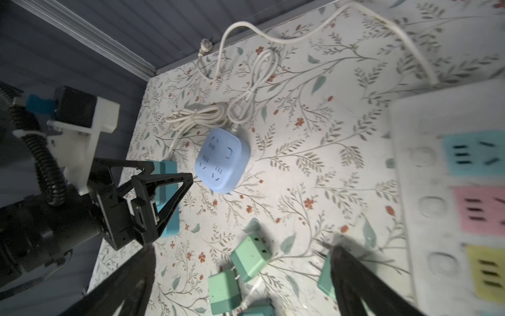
[request] If the white power strip is pushed straight away from the light blue socket cube at (221, 159), which way does the white power strip slide in the image, left or right?
[reply] right
[request] After rotating the picture half a turn, is the white power strip on the left or right of the light blue socket cube at (221, 159)?
[reply] left
[request] If a robot cleared objects in order of distance from the camera, farthest first, would the white power strip be cleared before the light blue socket cube at (221, 159)?
[reply] no
[request] With equal real widths, which would appear narrower in the image: the white power strip or the light blue socket cube at (221, 159)?
[reply] the light blue socket cube
